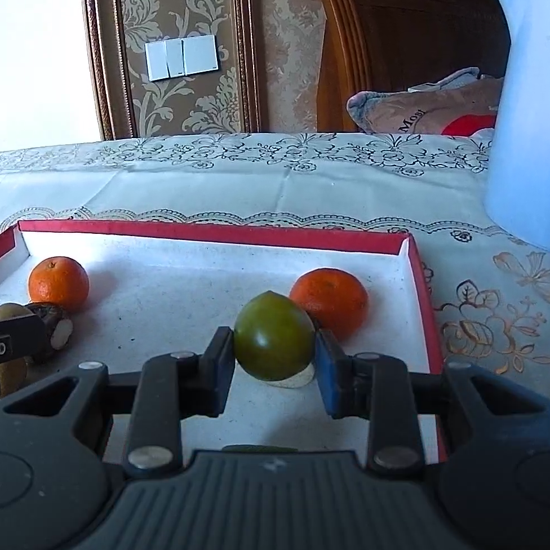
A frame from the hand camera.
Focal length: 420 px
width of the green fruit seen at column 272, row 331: 2.9 cm
